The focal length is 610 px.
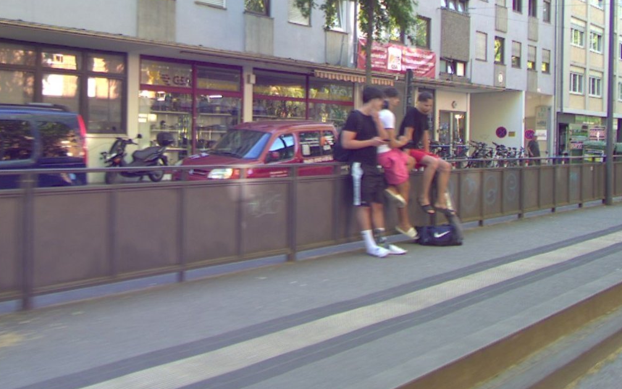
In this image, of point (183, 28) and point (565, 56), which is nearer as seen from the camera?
point (183, 28)

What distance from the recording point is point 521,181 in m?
10.6

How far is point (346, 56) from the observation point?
22186 millimetres

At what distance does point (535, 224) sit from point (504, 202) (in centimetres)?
72

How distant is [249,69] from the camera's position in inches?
728

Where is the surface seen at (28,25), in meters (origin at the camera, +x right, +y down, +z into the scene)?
(-5.66, -3.26, 11.40)

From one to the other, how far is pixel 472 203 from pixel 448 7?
65.6 feet

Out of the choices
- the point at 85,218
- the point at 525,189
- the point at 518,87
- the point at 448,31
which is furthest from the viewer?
the point at 518,87

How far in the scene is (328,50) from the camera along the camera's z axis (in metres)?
21.4

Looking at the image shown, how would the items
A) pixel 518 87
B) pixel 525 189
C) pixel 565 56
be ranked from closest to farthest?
pixel 525 189
pixel 518 87
pixel 565 56

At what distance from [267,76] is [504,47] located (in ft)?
51.4

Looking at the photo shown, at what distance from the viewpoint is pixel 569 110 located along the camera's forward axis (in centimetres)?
3930

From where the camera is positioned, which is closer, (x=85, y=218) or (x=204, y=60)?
(x=85, y=218)

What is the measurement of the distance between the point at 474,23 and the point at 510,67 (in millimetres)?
4119

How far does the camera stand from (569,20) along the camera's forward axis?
37730 millimetres

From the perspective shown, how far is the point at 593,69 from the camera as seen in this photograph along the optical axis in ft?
136

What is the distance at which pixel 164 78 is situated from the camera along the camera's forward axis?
16.1 meters

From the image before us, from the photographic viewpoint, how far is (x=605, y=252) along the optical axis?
723cm

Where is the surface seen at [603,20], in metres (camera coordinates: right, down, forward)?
(18.27, -10.85, 42.74)

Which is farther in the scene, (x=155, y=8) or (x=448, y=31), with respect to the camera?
(x=448, y=31)

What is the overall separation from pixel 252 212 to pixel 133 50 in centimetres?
1079

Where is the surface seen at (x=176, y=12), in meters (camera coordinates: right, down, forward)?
(-3.62, -4.76, 16.06)

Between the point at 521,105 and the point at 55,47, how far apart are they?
26.8 meters
